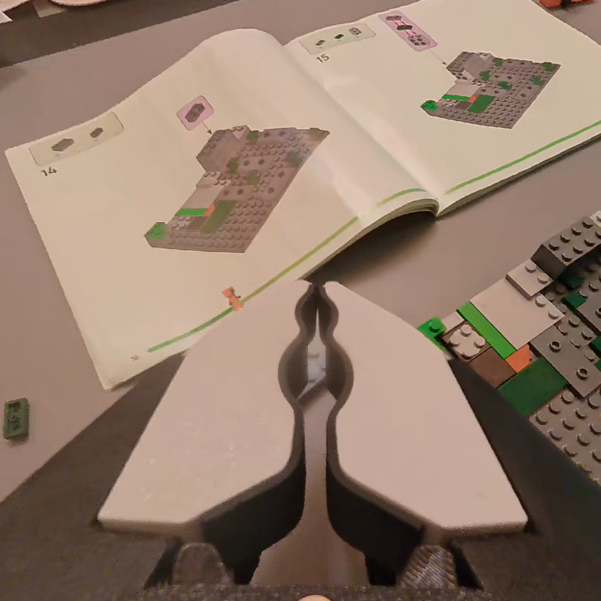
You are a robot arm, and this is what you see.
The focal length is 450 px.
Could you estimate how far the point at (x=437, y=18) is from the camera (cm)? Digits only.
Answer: 34.0
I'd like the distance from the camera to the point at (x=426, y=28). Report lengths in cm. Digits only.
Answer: 33.4
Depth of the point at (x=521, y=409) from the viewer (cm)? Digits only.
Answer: 18.7
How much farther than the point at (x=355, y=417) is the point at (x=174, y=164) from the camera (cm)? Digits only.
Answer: 18.6
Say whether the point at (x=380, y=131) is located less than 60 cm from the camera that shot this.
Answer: Yes
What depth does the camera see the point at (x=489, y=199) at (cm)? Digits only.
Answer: 25.4
